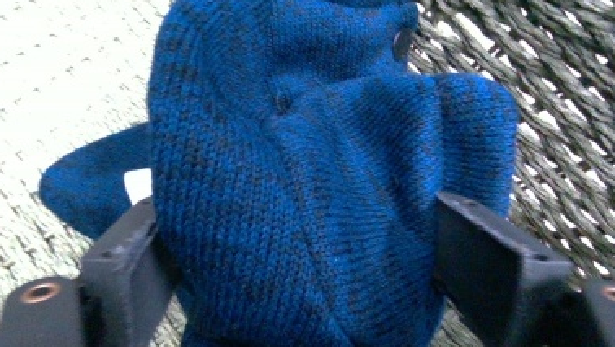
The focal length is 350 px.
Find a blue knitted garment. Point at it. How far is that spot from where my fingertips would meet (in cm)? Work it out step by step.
Where the fingertips would meet: at (301, 214), depth ≈ 11.4 cm
Blue knitted garment: at (313, 142), depth ≈ 8.4 cm
Forward = object depth − fingertip depth = 8.4 − 11.4 = -3.0 cm
Right of the fingertips ≈ 0.0 cm
Down from the fingertips ≈ -1.9 cm
Total distance = √(forward² + right² + down²) = √((-3.0)² + 0.0² + (-1.9)²) = 3.6 cm
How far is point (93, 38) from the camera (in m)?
0.204
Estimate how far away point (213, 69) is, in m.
0.081
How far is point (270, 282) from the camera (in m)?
0.072
